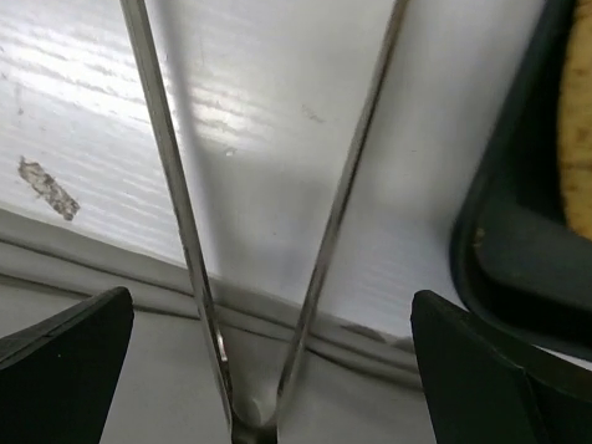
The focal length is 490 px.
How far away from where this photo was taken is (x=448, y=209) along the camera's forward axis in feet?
0.678

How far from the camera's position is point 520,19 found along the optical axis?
190mm

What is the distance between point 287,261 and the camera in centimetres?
21.2

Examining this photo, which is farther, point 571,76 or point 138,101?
point 138,101

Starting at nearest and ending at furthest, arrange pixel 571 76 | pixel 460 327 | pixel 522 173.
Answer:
1. pixel 460 327
2. pixel 571 76
3. pixel 522 173

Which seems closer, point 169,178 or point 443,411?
point 443,411

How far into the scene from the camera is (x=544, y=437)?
0.234ft

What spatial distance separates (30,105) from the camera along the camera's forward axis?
197mm

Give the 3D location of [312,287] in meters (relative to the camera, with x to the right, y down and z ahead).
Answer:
(0.007, 0.029, 0.215)

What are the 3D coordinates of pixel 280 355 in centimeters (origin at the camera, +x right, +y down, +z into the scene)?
(-0.7, 5.6, 20.4)

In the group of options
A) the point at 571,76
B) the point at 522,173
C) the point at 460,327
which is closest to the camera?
the point at 460,327

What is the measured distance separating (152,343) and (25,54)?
0.128 meters

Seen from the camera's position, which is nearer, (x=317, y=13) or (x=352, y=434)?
(x=317, y=13)

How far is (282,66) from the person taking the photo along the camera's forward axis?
0.635ft

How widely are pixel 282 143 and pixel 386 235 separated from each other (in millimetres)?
58

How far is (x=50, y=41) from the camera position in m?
0.191

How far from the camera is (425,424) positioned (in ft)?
0.682

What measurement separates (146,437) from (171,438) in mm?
12

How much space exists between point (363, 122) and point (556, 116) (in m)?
0.072

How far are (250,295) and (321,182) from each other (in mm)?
58

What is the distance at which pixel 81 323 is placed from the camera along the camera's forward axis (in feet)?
0.373

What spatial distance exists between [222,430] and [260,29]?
17.3cm

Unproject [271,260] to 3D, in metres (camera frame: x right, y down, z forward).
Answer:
(-0.011, 0.017, 0.212)
